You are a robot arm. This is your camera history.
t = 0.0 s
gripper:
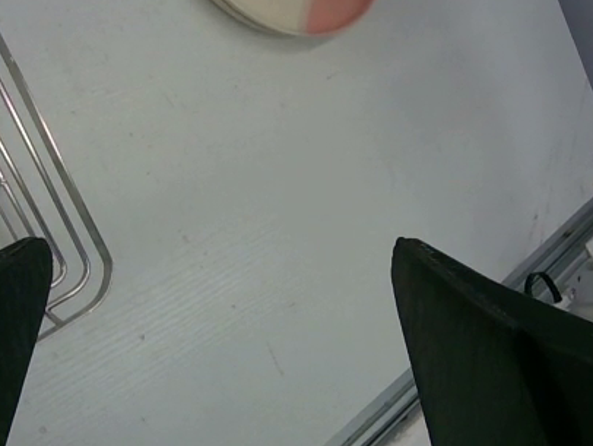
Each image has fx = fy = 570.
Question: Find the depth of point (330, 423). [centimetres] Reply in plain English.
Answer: Looks like 49.1 centimeters.

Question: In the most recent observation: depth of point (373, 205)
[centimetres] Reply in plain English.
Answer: 53.0 centimeters or so.

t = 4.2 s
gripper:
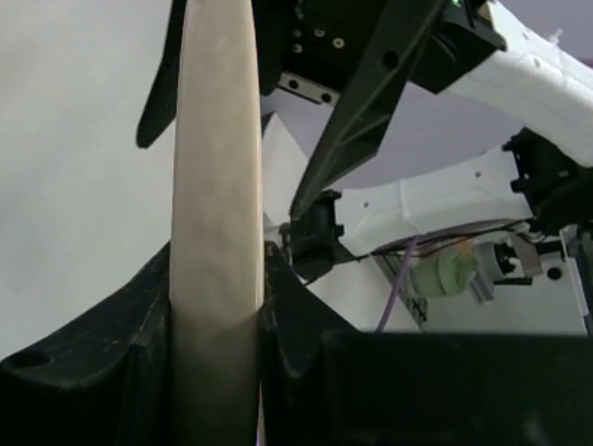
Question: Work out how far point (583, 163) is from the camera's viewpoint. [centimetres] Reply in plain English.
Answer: 50.3 centimeters.

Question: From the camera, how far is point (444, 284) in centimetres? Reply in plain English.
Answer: The camera is 118.7 centimeters from point (444, 284).

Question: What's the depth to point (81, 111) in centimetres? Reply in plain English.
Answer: 56.9 centimeters, roughly.

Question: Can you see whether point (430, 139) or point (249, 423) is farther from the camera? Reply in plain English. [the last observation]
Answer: My answer is point (430, 139).

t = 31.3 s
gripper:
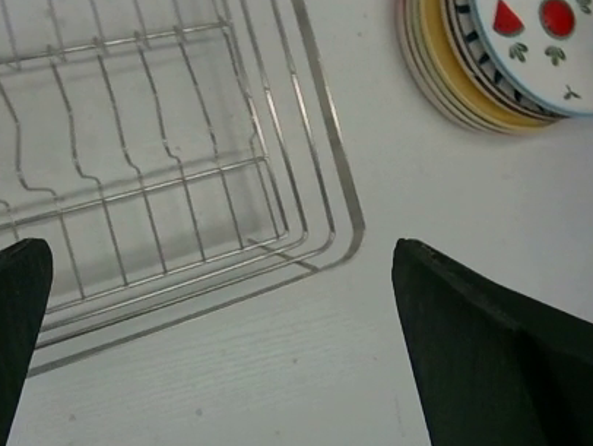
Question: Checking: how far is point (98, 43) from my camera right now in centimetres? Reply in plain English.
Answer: 40.6 centimeters.

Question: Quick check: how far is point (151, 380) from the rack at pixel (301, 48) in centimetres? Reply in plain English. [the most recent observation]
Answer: Straight line: 29.3 centimeters.

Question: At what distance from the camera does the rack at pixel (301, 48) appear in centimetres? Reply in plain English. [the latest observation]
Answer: Roughly 48.1 centimeters from the viewpoint.

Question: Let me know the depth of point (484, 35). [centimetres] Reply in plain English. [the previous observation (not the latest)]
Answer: I'd estimate 36.8 centimeters.

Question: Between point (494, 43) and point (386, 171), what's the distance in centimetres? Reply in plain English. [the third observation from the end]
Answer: ~23.1 centimeters

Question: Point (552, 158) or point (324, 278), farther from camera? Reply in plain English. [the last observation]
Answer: The more distant is point (552, 158).

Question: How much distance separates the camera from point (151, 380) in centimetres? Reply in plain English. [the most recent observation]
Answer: Approximately 41.8 centimeters.

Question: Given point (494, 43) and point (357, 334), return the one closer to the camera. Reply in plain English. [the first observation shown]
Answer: Looks like point (357, 334).

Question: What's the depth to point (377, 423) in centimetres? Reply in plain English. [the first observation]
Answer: 51.8 centimeters.

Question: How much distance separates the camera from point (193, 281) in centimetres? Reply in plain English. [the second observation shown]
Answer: The camera is 9.7 centimeters from point (193, 281).

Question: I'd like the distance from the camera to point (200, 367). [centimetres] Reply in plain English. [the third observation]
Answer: I'd estimate 43.4 centimeters.

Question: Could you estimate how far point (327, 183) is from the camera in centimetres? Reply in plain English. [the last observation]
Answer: Estimated at 48.7 centimeters.

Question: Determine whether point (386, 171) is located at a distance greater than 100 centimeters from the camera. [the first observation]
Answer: no

